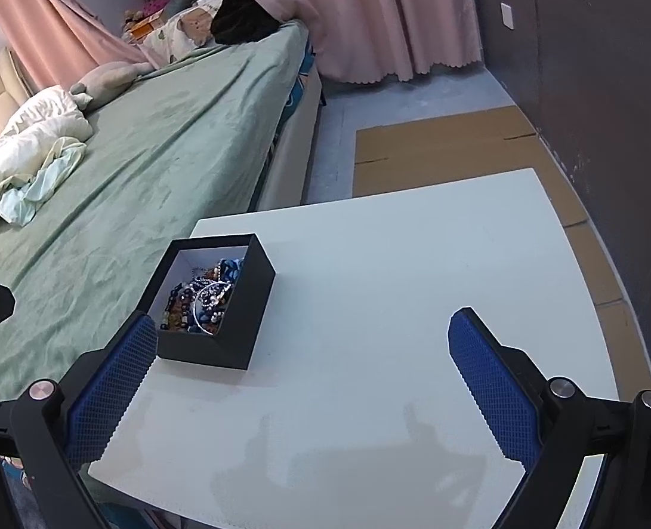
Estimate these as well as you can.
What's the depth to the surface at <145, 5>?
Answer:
74.8 inches
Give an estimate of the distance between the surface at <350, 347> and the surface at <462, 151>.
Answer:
41.3 inches
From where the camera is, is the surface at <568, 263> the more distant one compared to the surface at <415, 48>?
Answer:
no
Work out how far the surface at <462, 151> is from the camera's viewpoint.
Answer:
45.2 inches
